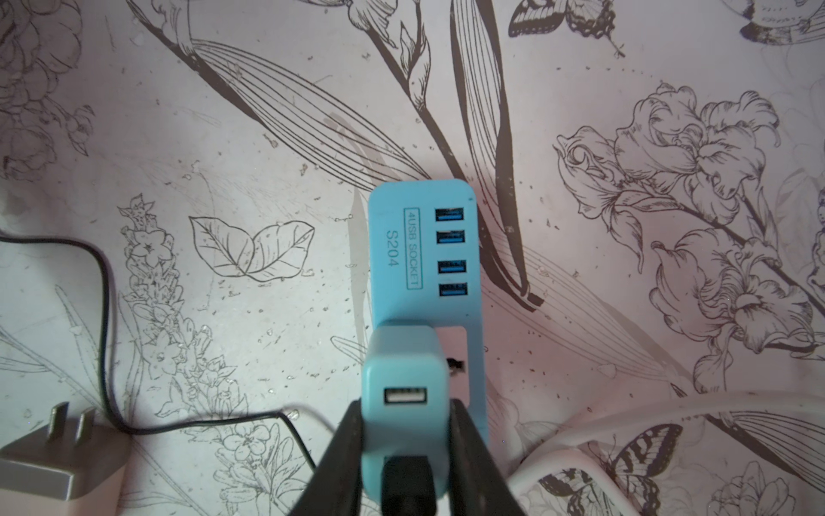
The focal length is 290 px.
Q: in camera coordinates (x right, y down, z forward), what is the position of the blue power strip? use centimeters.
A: [0.8, 0.3, 12.8]
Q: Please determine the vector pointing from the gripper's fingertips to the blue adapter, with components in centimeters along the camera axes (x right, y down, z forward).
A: [-0.1, -1.9, -1.2]
